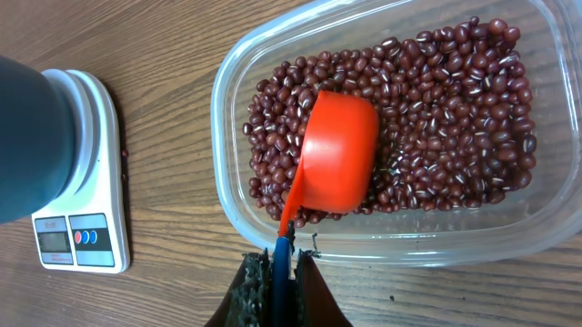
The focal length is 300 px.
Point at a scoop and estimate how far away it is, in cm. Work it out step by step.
Position in the image: (340, 139)
Edges: (300, 161), (368, 181)
Apparent size = sqrt((368 - 300)^2 + (181 - 161)^2) = 71 px
Physical size ≈ 3.3 cm
Distance from the camera = focal length * physical size / apparent size = 300 * 3.3 / 71 = 13.9 cm
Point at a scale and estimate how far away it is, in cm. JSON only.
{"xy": [79, 222], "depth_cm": 30.8}
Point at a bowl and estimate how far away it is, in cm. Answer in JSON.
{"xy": [507, 230], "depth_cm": 10.6}
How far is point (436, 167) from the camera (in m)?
0.138
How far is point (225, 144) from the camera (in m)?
0.158
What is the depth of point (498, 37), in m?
0.128
